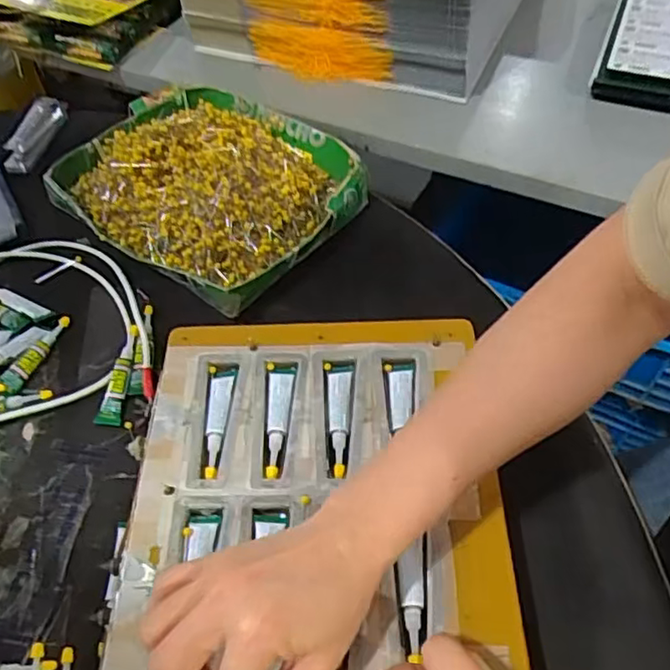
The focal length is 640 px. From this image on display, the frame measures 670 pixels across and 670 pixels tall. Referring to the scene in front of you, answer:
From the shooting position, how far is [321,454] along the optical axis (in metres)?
0.416

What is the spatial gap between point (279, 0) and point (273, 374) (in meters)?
0.475

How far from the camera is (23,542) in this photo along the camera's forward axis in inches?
16.73

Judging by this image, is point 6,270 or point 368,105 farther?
point 368,105

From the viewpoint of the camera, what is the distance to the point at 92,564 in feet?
1.357

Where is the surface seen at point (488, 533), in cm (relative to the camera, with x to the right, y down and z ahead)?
(9.1, 11.8, 38.0)

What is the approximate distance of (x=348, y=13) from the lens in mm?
708

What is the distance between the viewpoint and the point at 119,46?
2.632ft

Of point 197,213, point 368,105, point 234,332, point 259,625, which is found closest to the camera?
point 259,625

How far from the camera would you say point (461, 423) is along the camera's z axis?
332 mm

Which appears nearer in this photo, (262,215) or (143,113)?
(262,215)

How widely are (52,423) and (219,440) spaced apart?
0.487 feet

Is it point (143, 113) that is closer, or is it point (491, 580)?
point (491, 580)

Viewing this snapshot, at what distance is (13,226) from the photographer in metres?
0.609

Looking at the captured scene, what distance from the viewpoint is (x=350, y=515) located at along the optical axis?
330mm

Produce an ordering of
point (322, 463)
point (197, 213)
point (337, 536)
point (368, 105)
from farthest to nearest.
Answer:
1. point (368, 105)
2. point (197, 213)
3. point (322, 463)
4. point (337, 536)

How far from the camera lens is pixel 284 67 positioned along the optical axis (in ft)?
2.521

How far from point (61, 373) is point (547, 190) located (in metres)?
0.478

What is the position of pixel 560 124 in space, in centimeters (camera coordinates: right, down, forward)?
(25.1, -23.4, 72.8)

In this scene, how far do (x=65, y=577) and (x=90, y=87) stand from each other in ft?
2.105

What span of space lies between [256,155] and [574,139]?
0.362 meters

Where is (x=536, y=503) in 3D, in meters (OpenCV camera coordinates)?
(0.136, 0.115, 0.435)

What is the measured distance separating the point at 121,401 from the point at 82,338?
0.283 ft
